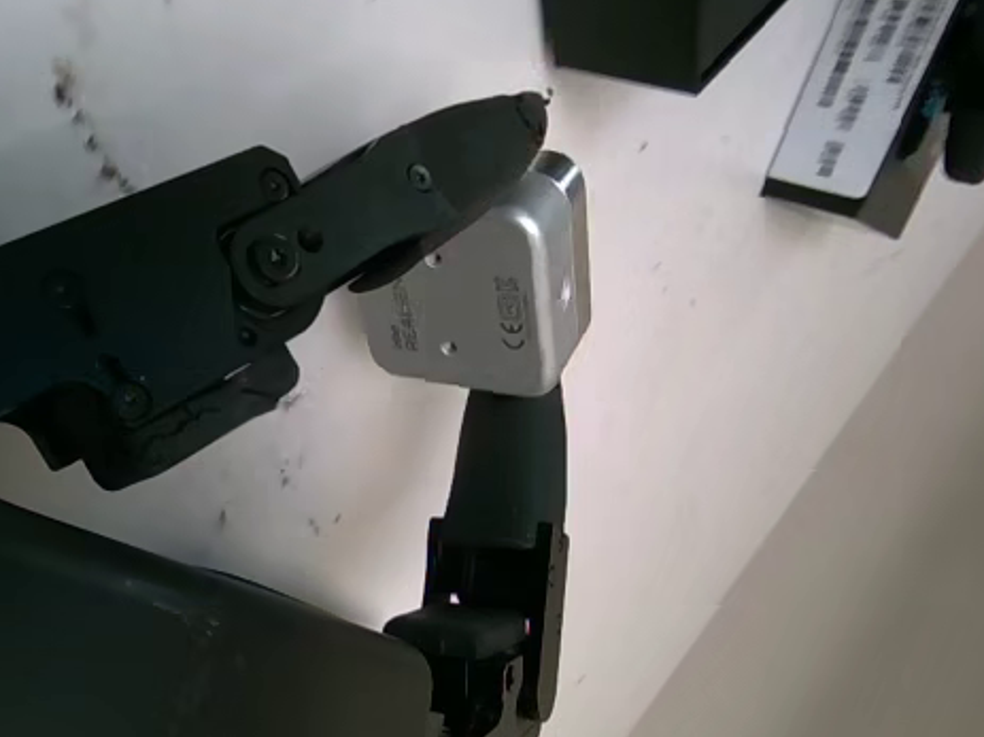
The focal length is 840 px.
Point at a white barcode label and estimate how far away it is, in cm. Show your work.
Position in the image: (889, 26)
Opposite edges: (817, 59), (910, 101)
Apparent span = sqrt((910 - 817)^2 + (101 - 59)^2) = 102 px
Actual span: about 3.7 cm
Distance from the camera = focal length * actual span / apparent span = 840 * 3.7 / 102 = 30.5 cm
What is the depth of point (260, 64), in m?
0.149
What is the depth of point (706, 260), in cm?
33.6
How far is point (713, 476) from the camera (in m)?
0.498
